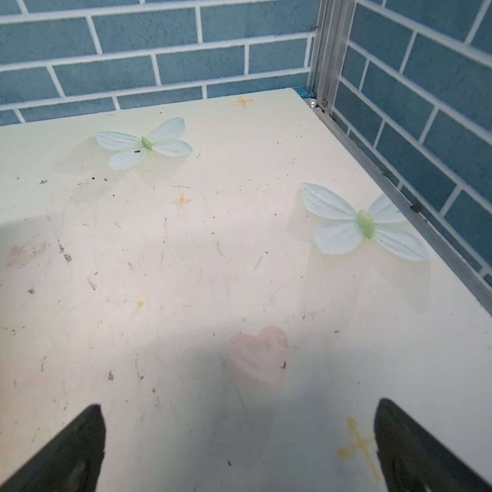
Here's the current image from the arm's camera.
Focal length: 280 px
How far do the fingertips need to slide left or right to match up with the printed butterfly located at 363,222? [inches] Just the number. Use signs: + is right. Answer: 4.6
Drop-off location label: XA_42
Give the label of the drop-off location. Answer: The drop-off location label is XA_42.
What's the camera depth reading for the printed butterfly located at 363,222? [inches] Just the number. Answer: 9.4
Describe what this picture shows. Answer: A scuffed, pale surface printed with white-winged butterfly-like shapes, a faint pink heart and small yellow marks meets blue brick-patterned walls, with two dark gripper tips at the bottom edge.
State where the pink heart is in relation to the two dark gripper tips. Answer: Above and between them
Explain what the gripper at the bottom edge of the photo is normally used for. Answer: It is used for grasping and moving objects.
